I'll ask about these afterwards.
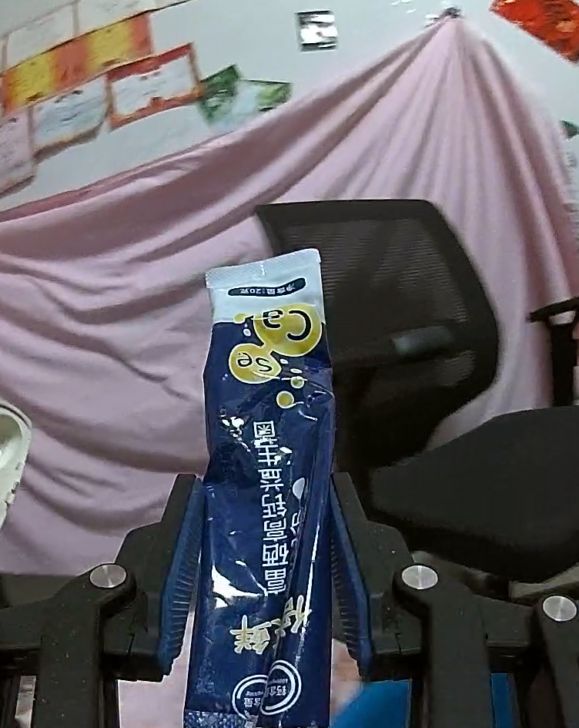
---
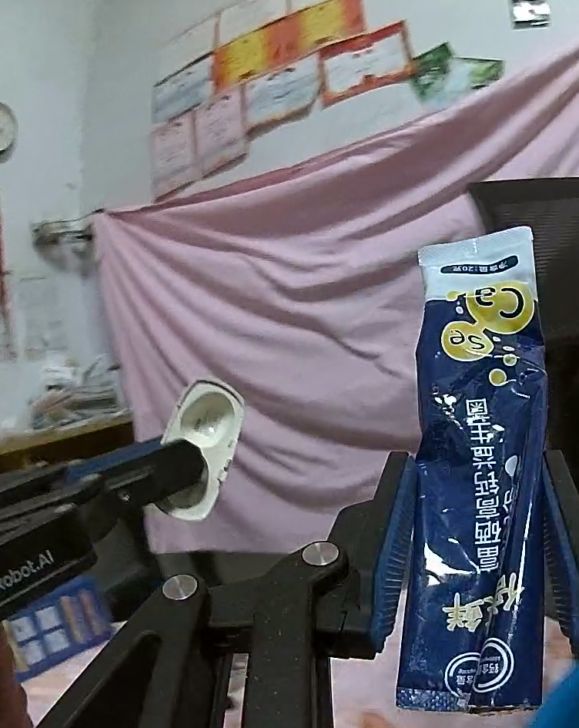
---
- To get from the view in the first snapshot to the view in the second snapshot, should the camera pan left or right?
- Left.
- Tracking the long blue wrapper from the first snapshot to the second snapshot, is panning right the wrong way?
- No.
